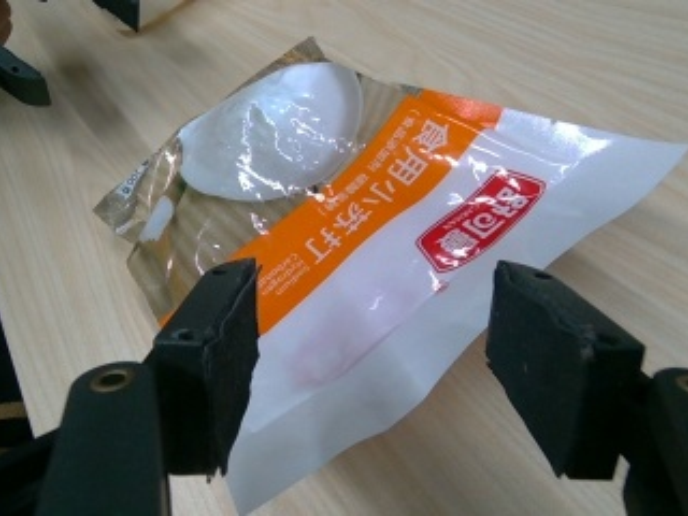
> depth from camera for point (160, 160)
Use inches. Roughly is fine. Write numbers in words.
nine inches
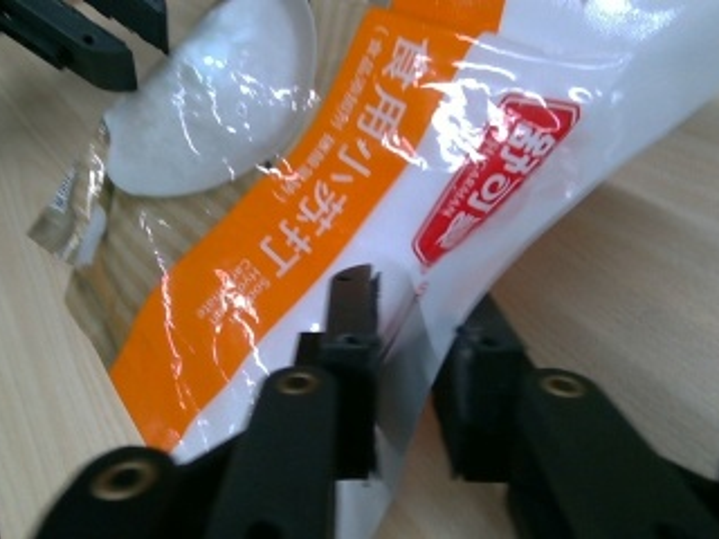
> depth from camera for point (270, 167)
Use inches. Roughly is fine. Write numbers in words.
six inches
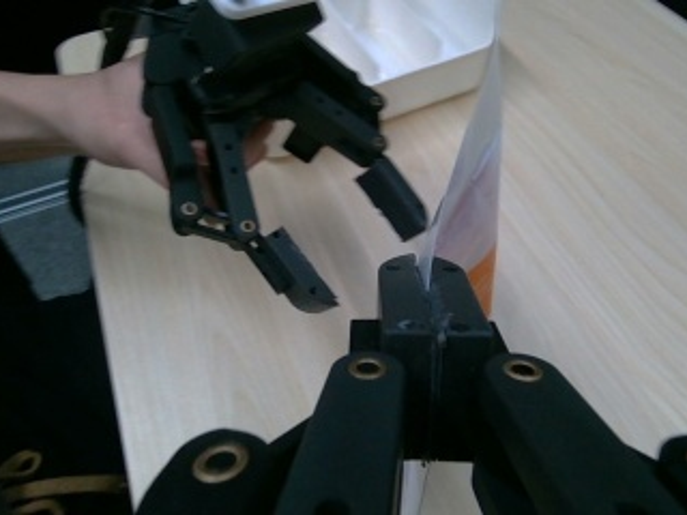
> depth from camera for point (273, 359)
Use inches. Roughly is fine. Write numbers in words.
twelve inches
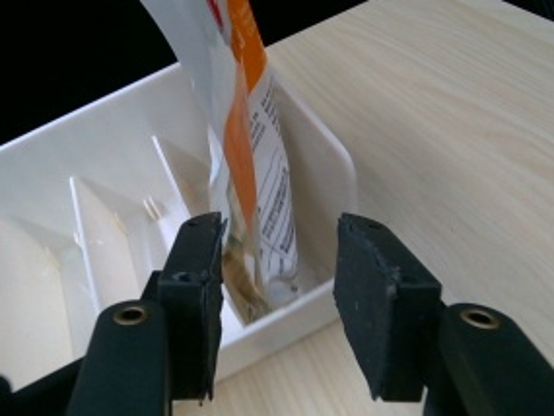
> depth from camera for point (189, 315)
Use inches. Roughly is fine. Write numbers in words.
three inches
